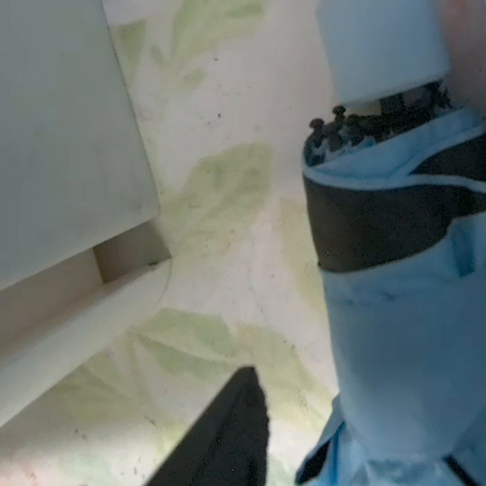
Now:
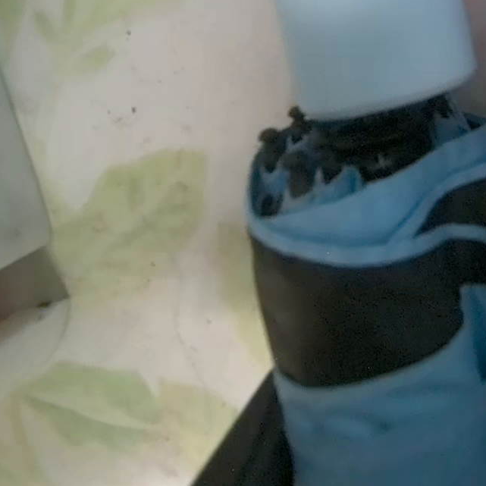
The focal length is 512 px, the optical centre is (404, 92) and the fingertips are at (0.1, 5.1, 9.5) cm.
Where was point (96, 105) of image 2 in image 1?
[193, 113]
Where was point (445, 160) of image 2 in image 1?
[434, 130]
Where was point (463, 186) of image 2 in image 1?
[448, 148]
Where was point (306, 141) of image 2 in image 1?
[344, 128]
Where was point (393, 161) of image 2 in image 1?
[398, 131]
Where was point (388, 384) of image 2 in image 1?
[392, 269]
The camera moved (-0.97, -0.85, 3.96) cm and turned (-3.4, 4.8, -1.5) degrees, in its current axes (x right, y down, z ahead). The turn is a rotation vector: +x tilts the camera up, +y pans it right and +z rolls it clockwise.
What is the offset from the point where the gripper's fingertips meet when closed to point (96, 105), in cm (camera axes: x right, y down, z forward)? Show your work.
In image 1: (193, 113)
Lens distortion: small
Without the rotation = (193, 113) rotated by (3.4, -4.8, 1.5) degrees = (141, 76)
Disparity in x = 141 - 96 = 45 px
Pixels from centre = 141 - 404 = -263 px
Depth = (focal length * move right - pixels from centre * move ahead) / disparity = (512 * (-0.97) - (-263) * 3.96) / 45 = (-496.64 - (-1041.48)) / 45 = 544.84 / 45 = 12.1 cm
Right of the camera = (x - centre x) * depth / focal length = (96 - 404) * 12.1 / 512 = -7.3 cm
Down from the camera = (y - centre y) * depth / focal length = (105 - 92) * 12.1 / 512 = 0.3 cm
Offset = (right, down, depth) - fingertips = (-7.3, 0.3, 12.1) - (0.1, 5.1, 9.5) = (-7.4, -4.8, 2.6) cm
Between the fingers? no
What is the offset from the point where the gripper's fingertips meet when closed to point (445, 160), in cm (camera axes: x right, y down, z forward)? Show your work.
In image 1: (434, 130)
Lens distortion: small
Without the rotation = (434, 130) rotated by (3.4, -4.8, 1.5) degrees = (390, 100)
Disparity in y = 100 - 160 = -60 px
Pixels from centre = 100 - 92 = 8 px
Depth = (focal length * move down - pixels from centre * move ahead) / disparity = (512 * (-0.85) - 8 * 3.96) / (-60) = (-435.2 - 31.68) / (-60) = -466.88 / (-60) = 7.8 cm
Right of the camera = (x - centre x) * depth / focal length = (445 - 404) * 7.8 / 512 = 0.6 cm
Down from the camera = (y - centre y) * depth / focal length = (160 - 92) * 7.8 / 512 = 1.0 cm
Offset = (right, down, depth) - fingertips = (0.6, 1.0, 7.8) - (0.1, 5.1, 9.5) = (0.5, -4.1, -1.7) cm
Between the fingers? no
